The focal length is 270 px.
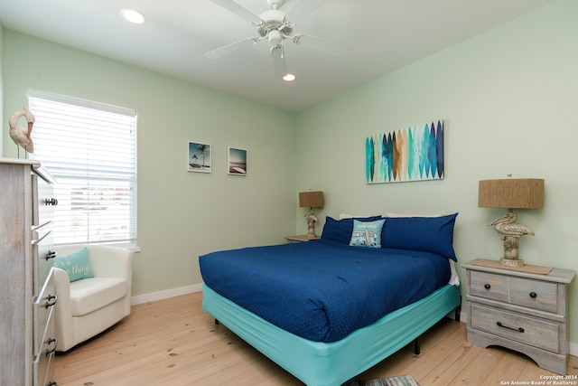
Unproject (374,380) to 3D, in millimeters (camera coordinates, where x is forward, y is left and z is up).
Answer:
(1774, -561, -1229)

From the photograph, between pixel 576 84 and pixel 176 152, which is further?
pixel 176 152

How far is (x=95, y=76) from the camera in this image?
2.90 metres

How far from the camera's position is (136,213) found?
3.13 m

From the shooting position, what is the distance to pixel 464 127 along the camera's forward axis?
8.94 feet

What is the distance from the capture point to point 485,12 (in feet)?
7.51

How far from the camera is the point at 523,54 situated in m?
2.36

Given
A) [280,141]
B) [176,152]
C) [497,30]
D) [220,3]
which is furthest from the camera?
[280,141]

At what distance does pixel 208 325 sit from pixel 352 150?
2.78 metres

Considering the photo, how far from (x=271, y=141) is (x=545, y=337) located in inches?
148

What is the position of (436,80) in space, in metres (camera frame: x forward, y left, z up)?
(2.93, -1.60, 1.22)

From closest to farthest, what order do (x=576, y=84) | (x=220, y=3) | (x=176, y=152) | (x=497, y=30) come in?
1. (x=220, y=3)
2. (x=576, y=84)
3. (x=497, y=30)
4. (x=176, y=152)

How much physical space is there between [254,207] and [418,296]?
106 inches

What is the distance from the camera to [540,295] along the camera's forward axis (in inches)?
76.1

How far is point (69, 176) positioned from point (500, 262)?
13.6ft

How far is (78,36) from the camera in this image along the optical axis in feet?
8.46

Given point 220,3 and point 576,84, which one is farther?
point 576,84

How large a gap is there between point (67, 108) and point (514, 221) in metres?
4.34

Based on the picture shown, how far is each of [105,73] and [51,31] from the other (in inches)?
20.7

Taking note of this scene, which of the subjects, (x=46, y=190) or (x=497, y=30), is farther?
(x=497, y=30)

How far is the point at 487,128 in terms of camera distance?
2576 millimetres

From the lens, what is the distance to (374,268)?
76.4 inches

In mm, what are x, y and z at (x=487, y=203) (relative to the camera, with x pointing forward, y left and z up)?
(2225, -1633, -89)
